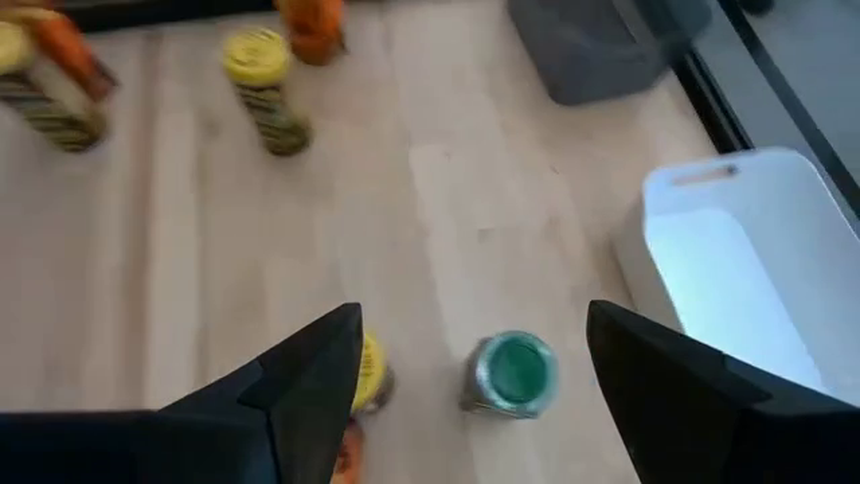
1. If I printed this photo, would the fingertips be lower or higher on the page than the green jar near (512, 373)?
Higher
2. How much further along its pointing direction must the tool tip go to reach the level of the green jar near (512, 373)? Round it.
10 centimeters
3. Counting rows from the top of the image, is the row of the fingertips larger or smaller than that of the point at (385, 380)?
Smaller
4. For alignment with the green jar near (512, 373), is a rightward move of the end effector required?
Yes
